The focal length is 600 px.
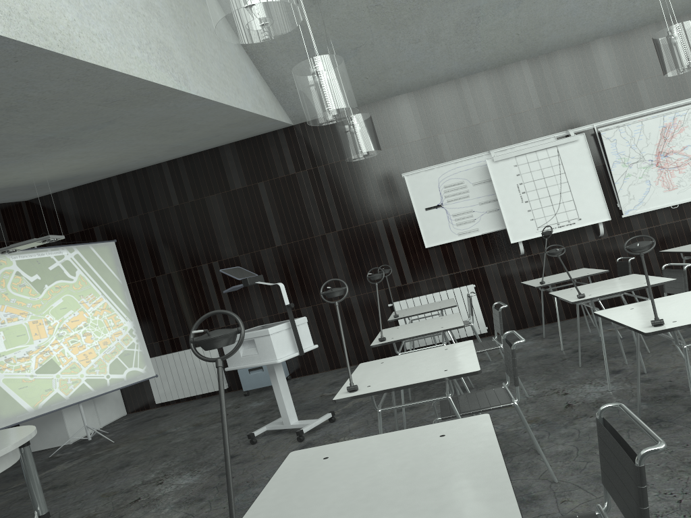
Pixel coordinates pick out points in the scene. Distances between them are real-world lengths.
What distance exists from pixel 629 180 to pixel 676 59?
87.3 inches

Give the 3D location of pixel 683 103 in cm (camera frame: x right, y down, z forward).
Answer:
(406, -187, 719)

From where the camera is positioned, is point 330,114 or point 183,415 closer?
point 330,114

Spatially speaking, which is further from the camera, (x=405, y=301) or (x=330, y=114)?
(x=405, y=301)

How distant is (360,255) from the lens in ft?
25.5

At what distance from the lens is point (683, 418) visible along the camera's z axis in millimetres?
3303

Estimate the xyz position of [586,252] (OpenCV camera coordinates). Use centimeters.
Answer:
(296, -8, 736)

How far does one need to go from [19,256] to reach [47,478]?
2.42 m

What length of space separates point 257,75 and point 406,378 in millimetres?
4747

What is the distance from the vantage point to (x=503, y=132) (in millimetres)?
7517

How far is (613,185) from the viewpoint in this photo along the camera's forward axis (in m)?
7.28

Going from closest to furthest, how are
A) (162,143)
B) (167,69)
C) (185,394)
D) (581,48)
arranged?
(167,69) → (162,143) → (581,48) → (185,394)

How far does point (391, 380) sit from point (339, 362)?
5035mm

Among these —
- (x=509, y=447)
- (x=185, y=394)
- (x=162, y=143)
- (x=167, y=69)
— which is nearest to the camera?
(x=509, y=447)

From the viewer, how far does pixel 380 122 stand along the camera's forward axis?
25.4ft

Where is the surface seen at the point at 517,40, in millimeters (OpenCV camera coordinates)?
(2047, -2599, 7103)

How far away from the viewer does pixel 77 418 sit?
7.33 metres

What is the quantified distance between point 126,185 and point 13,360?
9.68 ft

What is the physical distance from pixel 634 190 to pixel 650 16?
208 cm

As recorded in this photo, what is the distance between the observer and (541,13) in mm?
6732

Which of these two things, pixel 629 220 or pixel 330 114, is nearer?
pixel 330 114

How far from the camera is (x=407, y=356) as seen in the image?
350 centimetres

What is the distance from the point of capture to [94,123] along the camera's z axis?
437 centimetres
